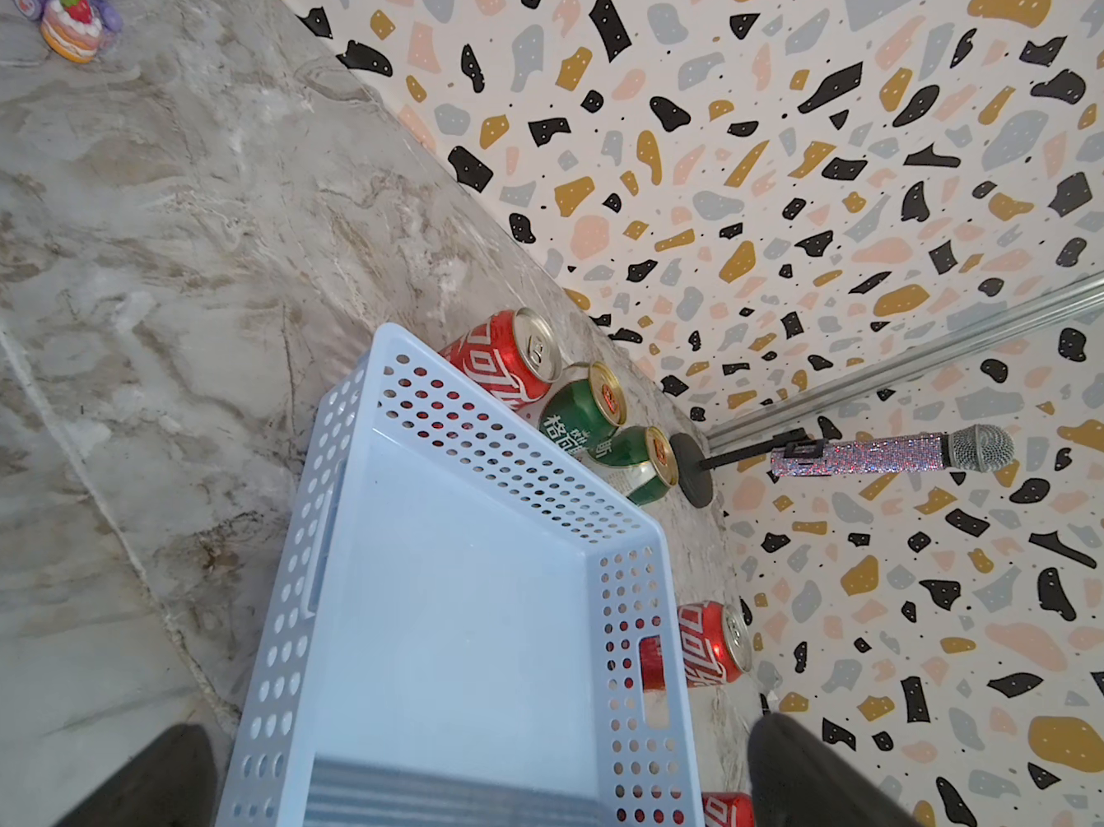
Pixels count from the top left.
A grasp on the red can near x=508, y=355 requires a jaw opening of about 6.0 cm.
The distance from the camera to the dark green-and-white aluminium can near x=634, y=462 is 45.7 cm.
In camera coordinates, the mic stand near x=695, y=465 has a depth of 82.6 cm.
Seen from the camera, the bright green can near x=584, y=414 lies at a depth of 41.6 cm.
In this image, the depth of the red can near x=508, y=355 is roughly 35.5 cm.
